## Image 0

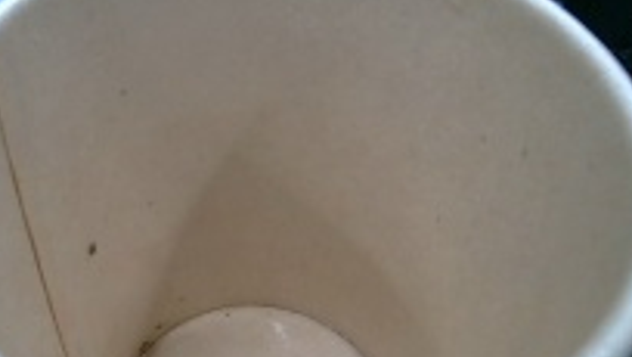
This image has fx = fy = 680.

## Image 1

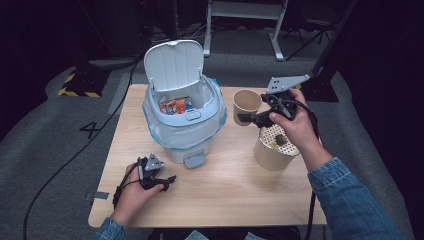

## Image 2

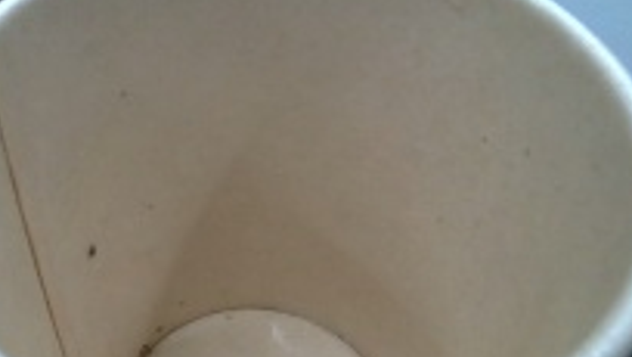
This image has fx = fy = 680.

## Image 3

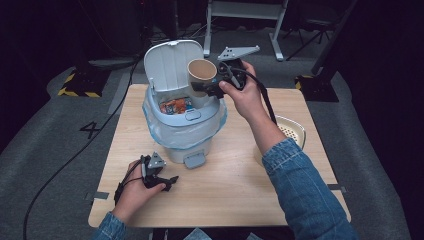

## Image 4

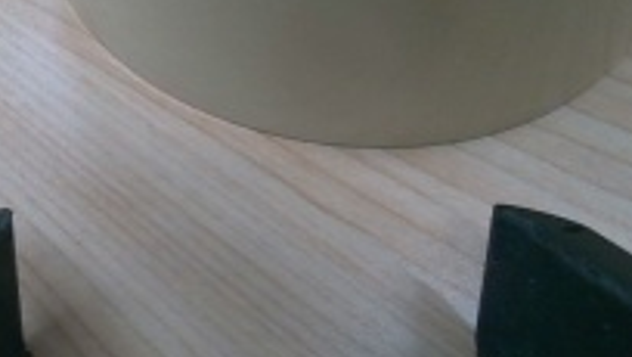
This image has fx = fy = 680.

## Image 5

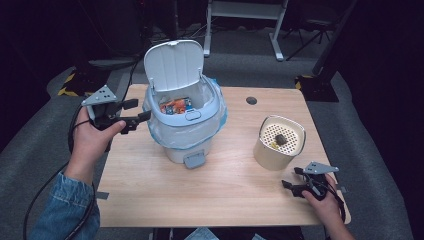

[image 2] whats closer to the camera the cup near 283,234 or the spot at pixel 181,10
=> The spot at pixel 181,10.
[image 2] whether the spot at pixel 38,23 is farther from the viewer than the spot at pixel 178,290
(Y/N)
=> N
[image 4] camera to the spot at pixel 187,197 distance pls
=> It's 4.5 inches away.
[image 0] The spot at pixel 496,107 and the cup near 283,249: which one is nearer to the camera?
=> The spot at pixel 496,107 is closer to the camera.
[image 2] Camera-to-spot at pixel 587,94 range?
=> Roughly 3.1 inches.
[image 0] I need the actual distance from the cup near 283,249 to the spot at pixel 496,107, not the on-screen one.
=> That's roughly 2.7 inches.
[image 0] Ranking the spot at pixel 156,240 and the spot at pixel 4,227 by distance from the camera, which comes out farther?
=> Probably the spot at pixel 156,240.
